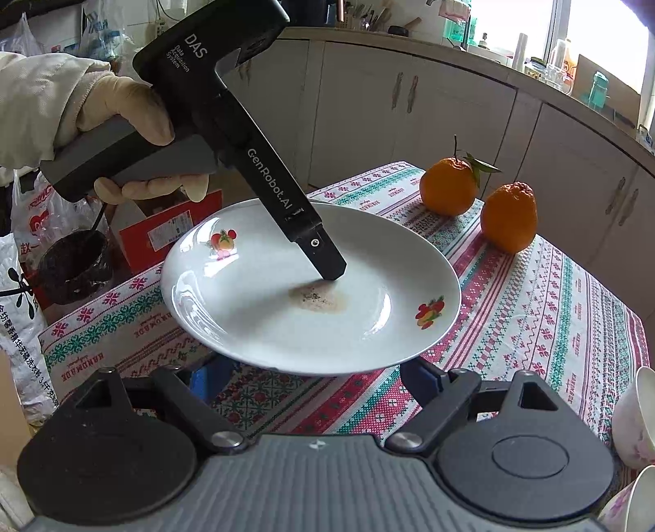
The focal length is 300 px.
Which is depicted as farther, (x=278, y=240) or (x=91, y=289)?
(x=91, y=289)

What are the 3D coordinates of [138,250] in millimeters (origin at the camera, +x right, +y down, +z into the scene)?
(-461, -79, 693)

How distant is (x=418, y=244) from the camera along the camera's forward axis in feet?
0.637

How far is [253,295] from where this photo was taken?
0.174 metres

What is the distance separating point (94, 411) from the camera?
56 mm

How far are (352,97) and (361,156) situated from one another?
9.85 inches

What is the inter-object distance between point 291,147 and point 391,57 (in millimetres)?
657

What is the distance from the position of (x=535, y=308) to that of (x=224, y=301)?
1.060ft

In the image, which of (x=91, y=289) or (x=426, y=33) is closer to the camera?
(x=91, y=289)

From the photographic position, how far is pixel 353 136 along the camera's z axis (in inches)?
44.30

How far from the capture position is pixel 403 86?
889mm

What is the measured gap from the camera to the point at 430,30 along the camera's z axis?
1023 mm

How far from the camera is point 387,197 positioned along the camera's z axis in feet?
1.338

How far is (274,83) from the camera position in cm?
119.6

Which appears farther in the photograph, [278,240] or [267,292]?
[278,240]

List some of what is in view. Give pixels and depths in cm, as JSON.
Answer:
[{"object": "brown stain", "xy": [319, 296], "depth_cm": 17.9}]

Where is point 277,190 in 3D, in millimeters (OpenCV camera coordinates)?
(-19, -43, 140)

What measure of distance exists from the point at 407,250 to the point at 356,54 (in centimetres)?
109.6
